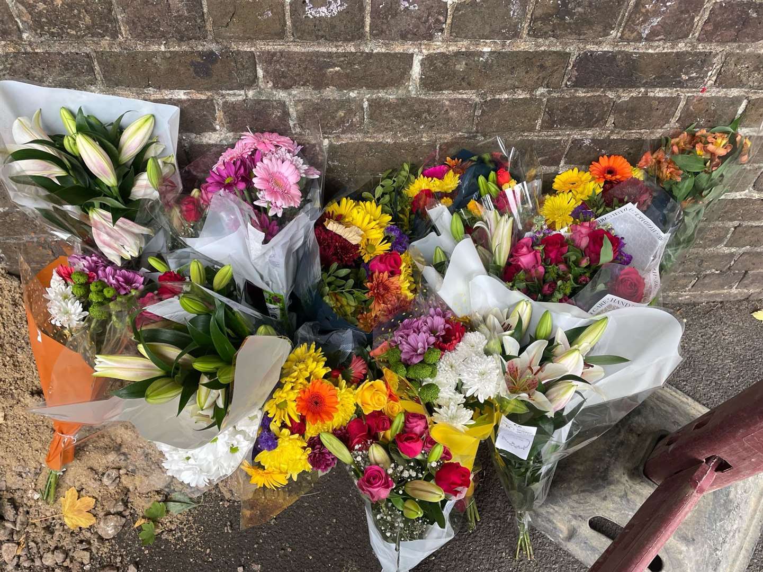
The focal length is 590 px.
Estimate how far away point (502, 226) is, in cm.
87.9
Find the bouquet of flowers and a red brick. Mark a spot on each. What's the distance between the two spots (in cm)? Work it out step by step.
Bouquet of flowers: at (256, 215), depth ≈ 88.7 cm
Red brick: at (335, 69), depth ≈ 91.6 cm
Difference in the image plane ≈ 25.9 cm
Depth difference = 91.6 − 88.7 = 2.9 cm
Straight-line distance = √(difference in the image plane² + depth difference²) = √(25.9² + 2.9²) = 26.1 cm
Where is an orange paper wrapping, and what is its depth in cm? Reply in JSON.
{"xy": [59, 377], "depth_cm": 82.3}
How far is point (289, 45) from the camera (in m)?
0.882
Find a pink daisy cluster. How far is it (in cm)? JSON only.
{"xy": [261, 172], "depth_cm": 88.1}
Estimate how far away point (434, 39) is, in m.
0.899
